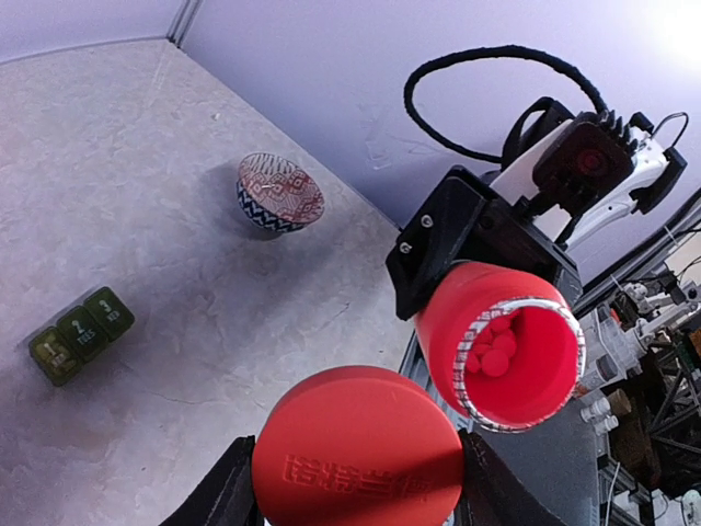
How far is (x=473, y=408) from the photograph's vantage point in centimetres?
11.3

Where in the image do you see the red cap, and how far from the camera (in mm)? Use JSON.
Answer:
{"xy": [356, 450], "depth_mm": 79}

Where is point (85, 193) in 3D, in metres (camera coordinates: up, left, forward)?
(0.074, 0.281, 0.338)

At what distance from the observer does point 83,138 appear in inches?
14.75

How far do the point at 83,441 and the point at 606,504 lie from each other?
784 mm

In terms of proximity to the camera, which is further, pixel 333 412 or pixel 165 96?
pixel 165 96

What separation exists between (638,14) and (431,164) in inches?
18.83

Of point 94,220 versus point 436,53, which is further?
point 436,53

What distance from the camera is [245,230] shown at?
0.451m

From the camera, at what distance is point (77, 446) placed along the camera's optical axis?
0.208 meters

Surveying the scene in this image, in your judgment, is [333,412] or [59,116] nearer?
[333,412]

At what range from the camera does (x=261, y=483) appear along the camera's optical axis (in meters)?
0.077

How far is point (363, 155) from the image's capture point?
720mm

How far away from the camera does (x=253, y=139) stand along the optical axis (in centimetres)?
58.5

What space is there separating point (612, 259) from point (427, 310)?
0.687 metres

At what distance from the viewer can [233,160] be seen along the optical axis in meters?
0.524

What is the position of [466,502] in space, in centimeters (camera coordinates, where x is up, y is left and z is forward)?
(-5.9, -2.8, 8.1)

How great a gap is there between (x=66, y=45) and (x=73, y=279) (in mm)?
489
